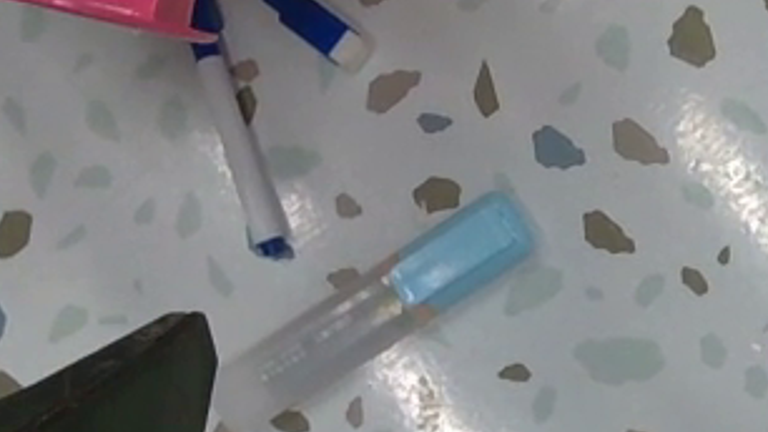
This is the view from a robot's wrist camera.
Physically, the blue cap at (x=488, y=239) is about forty-six millimetres in length.
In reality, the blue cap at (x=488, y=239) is twenty-five millimetres wide.
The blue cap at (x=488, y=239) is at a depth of three hundred nine millimetres.
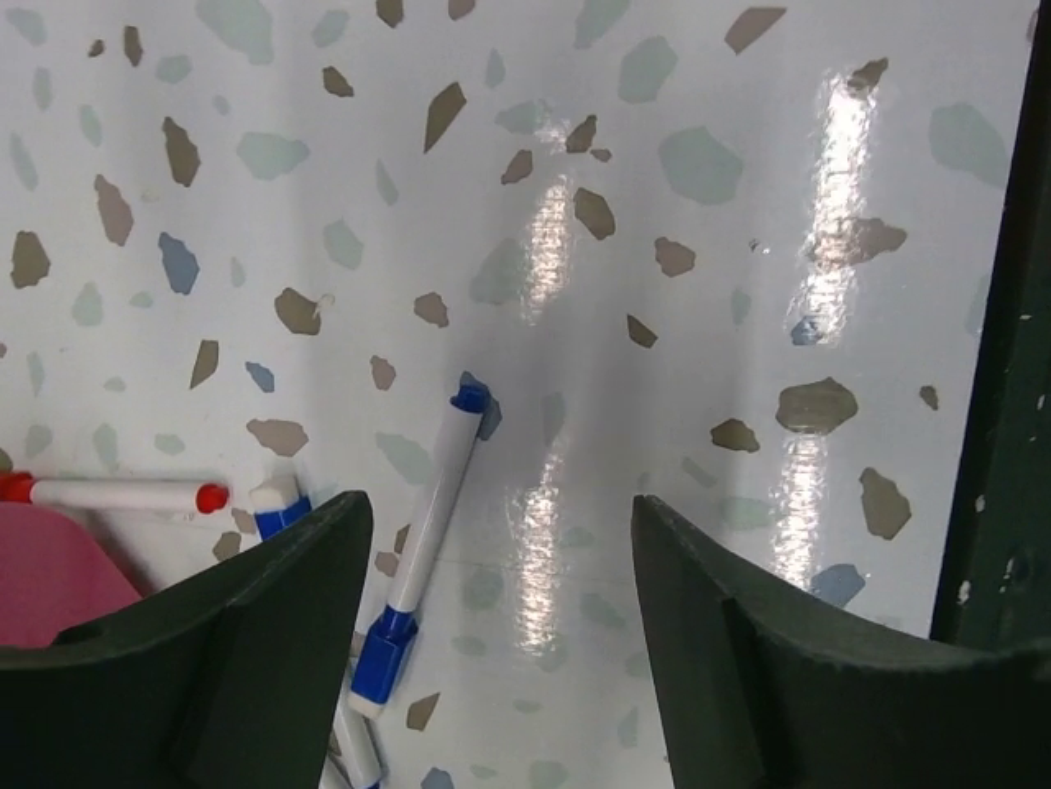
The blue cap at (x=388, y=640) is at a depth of one hundred ninety-three millimetres.
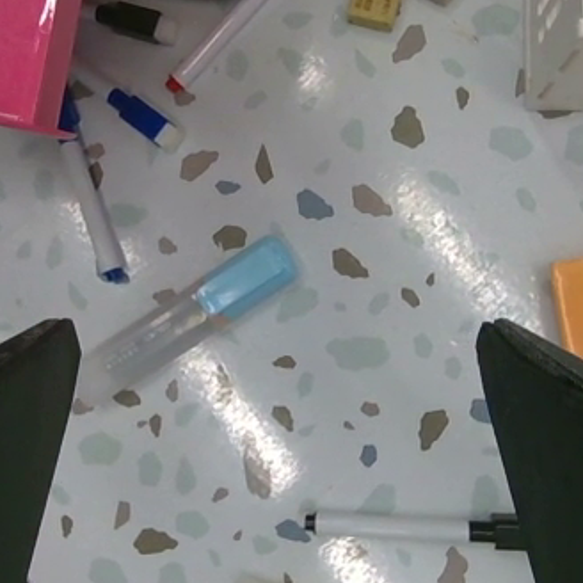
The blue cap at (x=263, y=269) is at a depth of three hundred twelve millimetres.
